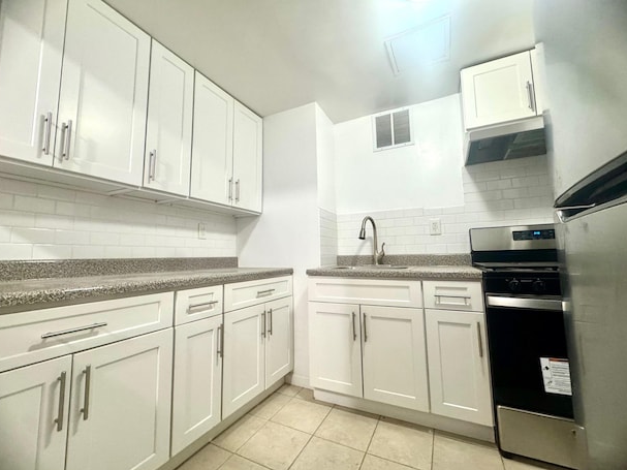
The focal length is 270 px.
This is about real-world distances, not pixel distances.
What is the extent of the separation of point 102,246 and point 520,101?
2.60 meters

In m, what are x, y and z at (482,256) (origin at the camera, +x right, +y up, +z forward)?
(1.13, -0.14, 1.87)

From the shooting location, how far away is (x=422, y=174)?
226 centimetres

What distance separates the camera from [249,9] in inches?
55.7

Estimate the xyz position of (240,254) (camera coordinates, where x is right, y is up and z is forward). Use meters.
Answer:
(-0.67, -0.18, 2.47)

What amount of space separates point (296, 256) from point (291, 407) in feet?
3.43

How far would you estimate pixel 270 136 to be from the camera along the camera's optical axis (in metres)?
2.45

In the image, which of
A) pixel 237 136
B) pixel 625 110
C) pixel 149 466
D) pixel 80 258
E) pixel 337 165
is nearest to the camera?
pixel 625 110

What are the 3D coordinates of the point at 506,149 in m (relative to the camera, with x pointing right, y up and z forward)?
(1.31, 0.59, 1.89)

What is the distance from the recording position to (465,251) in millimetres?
2082

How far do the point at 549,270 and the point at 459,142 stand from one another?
1.22m

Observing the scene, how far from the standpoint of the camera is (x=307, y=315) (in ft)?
7.11

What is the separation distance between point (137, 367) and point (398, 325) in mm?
1334

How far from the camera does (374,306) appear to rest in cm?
172

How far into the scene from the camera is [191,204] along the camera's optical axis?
191 centimetres

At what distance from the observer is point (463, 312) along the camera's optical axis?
1.51m

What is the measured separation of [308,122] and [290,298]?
146 cm

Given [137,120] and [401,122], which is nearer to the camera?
[137,120]

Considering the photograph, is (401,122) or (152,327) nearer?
(152,327)

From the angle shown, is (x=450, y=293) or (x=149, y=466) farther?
(x=450, y=293)

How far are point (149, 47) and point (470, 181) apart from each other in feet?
7.54

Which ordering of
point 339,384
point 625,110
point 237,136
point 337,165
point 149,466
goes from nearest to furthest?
point 625,110, point 149,466, point 339,384, point 237,136, point 337,165

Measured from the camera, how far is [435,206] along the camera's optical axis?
86.5 inches
